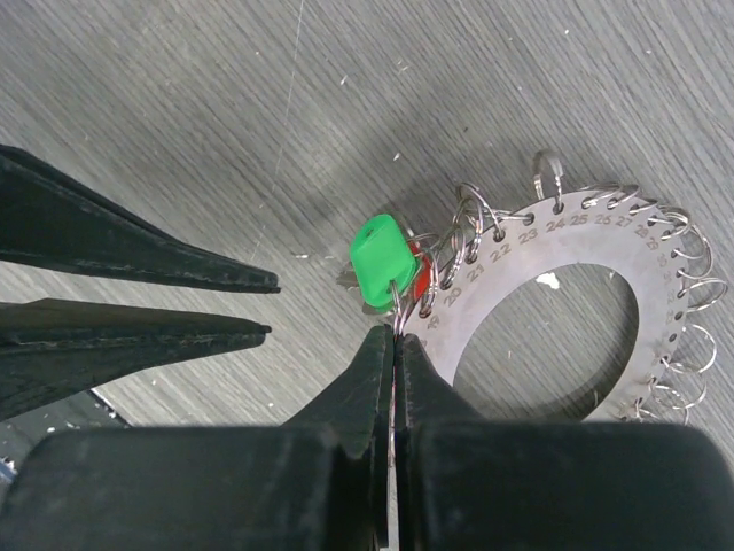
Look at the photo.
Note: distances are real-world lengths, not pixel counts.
Straight-line distance, the spot at (727, 185) to the spot at (168, 201)?
roughly 22.8 cm

From the camera's viewpoint, is the spot at (377, 512) closer in than the spot at (114, 168)?
yes

If I'm looking through this camera, how far away is the spot at (727, 185)?
roughly 19.2 cm

What depth does the camera see the spot at (219, 109) at?
roughly 19.5 cm

how far away is the spot at (497, 261) from the camera in this shot
roughly 16.9 cm

